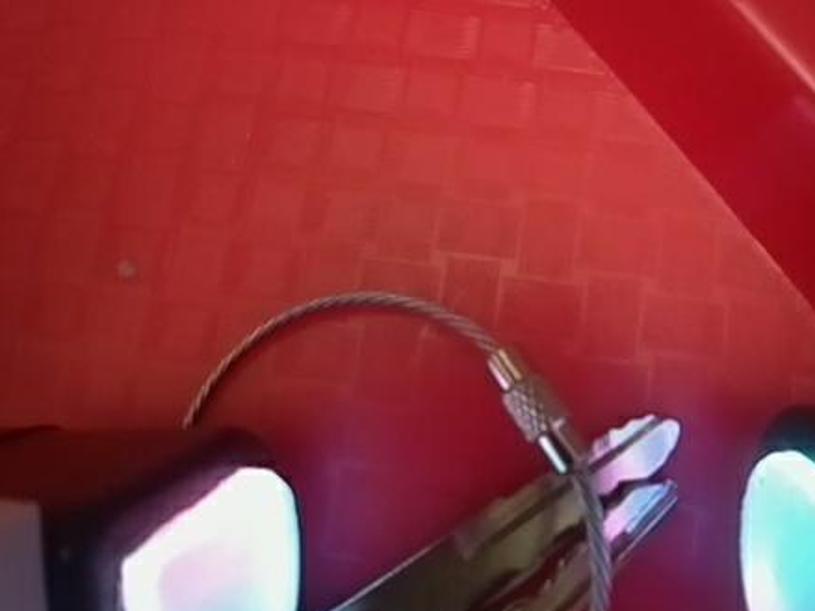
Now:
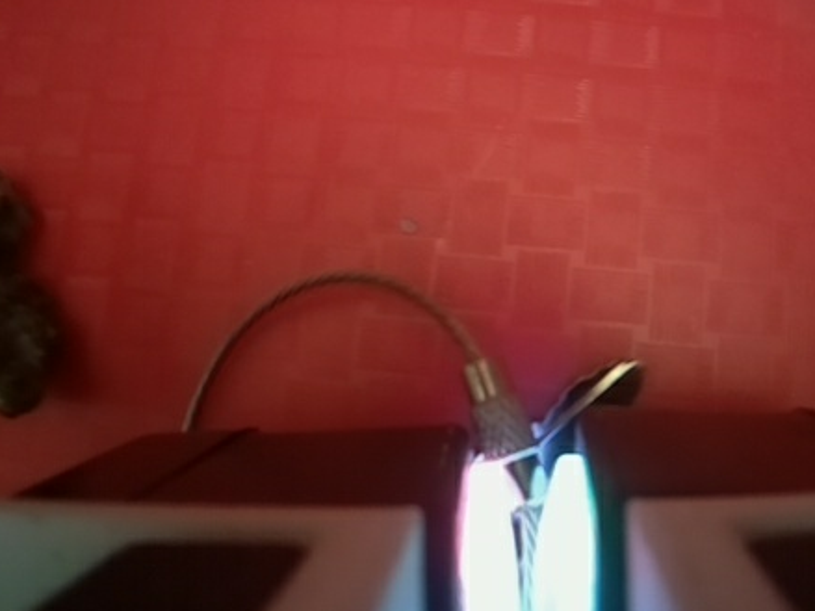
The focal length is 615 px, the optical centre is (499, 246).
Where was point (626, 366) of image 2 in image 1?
moved
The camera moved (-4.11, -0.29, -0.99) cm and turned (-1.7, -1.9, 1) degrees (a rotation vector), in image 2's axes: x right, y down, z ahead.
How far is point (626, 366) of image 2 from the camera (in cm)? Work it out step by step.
Same point in image 1: it moved, so can't triangulate
Depth by eye ≈ 7.8 cm
